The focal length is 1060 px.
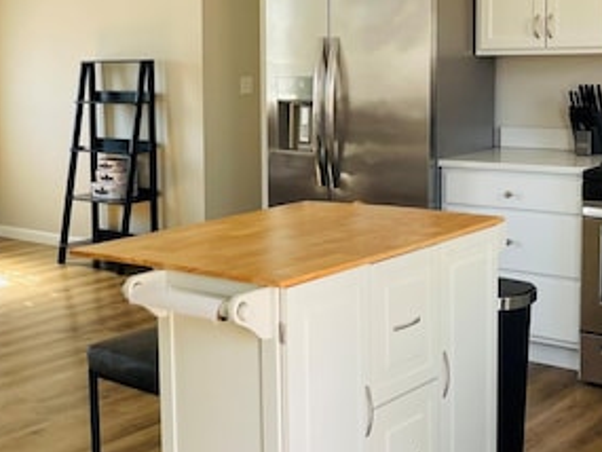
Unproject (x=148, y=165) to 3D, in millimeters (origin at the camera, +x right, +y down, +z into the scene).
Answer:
(-972, -385, 6694)

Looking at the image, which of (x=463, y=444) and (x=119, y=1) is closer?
(x=463, y=444)

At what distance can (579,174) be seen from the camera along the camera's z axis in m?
4.51

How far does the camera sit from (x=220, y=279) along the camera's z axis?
101 inches

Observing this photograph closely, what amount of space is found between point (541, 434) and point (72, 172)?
12.7ft

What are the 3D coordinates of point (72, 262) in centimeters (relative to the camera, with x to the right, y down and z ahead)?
(-151, 25, 687)

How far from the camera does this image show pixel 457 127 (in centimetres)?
505

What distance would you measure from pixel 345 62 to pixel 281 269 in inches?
105

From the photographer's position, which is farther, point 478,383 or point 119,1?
point 119,1

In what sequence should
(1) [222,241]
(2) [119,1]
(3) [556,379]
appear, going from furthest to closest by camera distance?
(2) [119,1]
(3) [556,379]
(1) [222,241]

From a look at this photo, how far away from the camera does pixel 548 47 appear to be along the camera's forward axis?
16.1 feet

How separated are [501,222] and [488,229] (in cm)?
10

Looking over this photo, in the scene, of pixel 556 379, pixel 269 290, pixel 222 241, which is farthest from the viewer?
pixel 556 379

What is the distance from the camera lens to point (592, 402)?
4.34 m

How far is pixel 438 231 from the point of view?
3.06m

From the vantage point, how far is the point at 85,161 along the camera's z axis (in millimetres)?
7241

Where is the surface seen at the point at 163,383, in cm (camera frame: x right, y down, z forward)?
(-35, 40, 270)

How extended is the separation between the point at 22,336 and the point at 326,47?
205cm

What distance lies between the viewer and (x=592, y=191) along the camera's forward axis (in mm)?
4406

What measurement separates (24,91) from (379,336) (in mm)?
5312

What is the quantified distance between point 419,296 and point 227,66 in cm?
383

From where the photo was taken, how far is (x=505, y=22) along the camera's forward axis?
4993mm

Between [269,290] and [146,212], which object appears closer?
[269,290]
